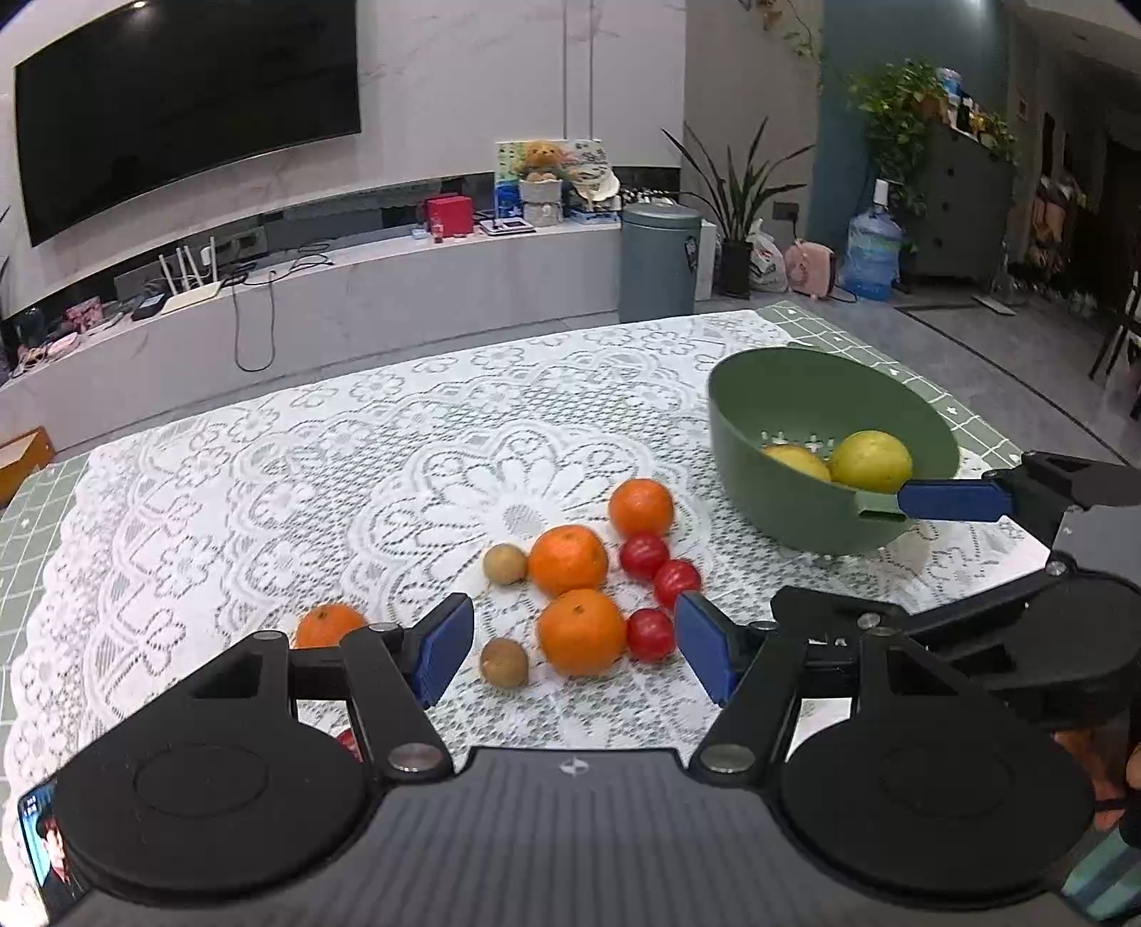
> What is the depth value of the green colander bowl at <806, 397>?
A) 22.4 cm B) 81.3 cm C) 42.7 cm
C)
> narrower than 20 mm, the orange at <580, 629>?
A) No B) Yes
A)
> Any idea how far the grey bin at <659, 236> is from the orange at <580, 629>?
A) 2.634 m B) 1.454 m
B)
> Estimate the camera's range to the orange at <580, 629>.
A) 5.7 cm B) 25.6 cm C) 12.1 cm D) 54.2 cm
B)
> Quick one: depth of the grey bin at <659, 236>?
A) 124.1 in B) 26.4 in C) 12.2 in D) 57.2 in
D)
